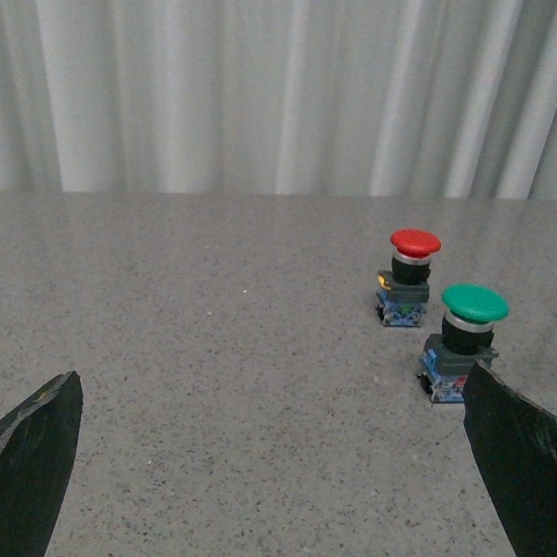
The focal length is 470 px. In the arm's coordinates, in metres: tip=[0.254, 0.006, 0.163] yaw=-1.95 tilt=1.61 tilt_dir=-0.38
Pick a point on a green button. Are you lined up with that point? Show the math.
Green button: at (476, 304)
Spot straight below the gripper: below the image
Error right in the image: about 0.146 m
Error up in the image: about 0.160 m
Image right, in the arm's axes = (cos(yaw), sin(yaw)) = (cos(-1.95), sin(-1.95)) = (-0.370, -0.929)
Image up, in the arm's axes = (-sin(yaw), cos(yaw)) = (0.929, -0.370)
Move = error right * image right + error up * image up = 0.146 * (-0.370, -0.929) + 0.160 * (0.929, -0.370) = (0.095, -0.195) m
New position = tip + move = (0.254, 0.006) + (0.095, -0.195) = (0.349, -0.189) m
Distance to move = sqrt(0.095^2 + (-0.195)^2) = 0.217 m
Lined up (within 0.02 m)? 0.217 >= 0.02, so no
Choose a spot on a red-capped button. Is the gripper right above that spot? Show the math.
Red-capped button: at (417, 244)
Spot straight below the gripper: below the image
Error right in the image: about 0.142 m
Error up in the image: about 0.247 m
Image right, in the arm's axes = (cos(yaw), sin(yaw)) = (cos(-1.95), sin(-1.95)) = (-0.370, -0.929)
Image up, in the arm's axes = (-sin(yaw), cos(yaw)) = (0.929, -0.370)
Move = error right * image right + error up * image up = 0.142 * (-0.370, -0.929) + 0.247 * (0.929, -0.370) = (0.177, -0.223) m
New position = tip + move = (0.254, 0.006) + (0.177, -0.223) = (0.431, -0.217) m
Distance to move = sqrt(0.177^2 + (-0.223)^2) = 0.285 m
Lined up (within 0.02 m)? 0.285 >= 0.02, so no
